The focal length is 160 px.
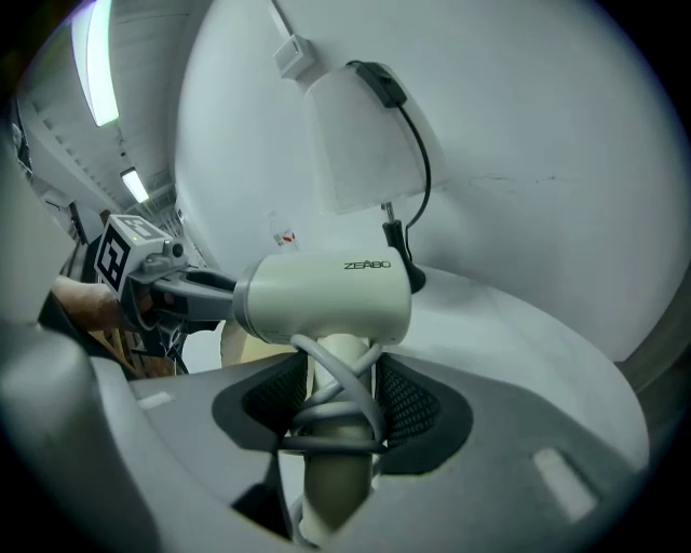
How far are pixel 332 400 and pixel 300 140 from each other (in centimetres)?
54.7

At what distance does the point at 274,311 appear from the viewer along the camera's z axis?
0.296 ft

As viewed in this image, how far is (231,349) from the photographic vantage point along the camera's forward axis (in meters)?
0.159

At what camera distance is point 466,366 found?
0.170m

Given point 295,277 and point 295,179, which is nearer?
point 295,277

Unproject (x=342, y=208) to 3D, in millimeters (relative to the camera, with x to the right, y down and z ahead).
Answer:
(-2, -79, 186)

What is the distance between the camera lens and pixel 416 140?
0.441 ft

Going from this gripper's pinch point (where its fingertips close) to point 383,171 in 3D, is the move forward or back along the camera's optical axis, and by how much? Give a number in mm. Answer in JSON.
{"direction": "forward", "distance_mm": 43}

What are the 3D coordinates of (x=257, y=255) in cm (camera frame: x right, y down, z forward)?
(-60.7, -13.8, 105.5)

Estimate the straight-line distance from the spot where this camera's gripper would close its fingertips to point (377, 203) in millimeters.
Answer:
150

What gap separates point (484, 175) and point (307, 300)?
36.0 cm

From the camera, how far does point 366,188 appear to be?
6.35 inches

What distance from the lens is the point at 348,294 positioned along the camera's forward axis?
0.087 metres

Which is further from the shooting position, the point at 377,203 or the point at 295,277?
the point at 377,203

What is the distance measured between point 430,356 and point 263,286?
9.09 inches

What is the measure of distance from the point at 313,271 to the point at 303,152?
467mm

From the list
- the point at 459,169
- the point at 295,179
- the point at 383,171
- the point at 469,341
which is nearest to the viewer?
the point at 383,171

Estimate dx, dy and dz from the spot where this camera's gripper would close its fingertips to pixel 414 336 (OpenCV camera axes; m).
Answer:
(0.118, 0.045, 0.132)

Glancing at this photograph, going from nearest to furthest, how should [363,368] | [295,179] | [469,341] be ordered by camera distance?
1. [363,368]
2. [469,341]
3. [295,179]

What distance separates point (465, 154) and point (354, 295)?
0.337 meters

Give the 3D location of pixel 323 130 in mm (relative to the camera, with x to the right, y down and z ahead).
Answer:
(-25, -172, 154)

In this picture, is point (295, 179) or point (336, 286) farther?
point (295, 179)

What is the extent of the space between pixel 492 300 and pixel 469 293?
4.6 centimetres

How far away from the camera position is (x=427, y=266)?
1.285 ft

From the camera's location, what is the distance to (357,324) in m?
0.089

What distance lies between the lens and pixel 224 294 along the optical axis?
0.477 ft

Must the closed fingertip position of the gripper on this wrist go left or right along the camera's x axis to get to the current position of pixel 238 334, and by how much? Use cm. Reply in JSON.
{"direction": "left", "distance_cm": 11.9}
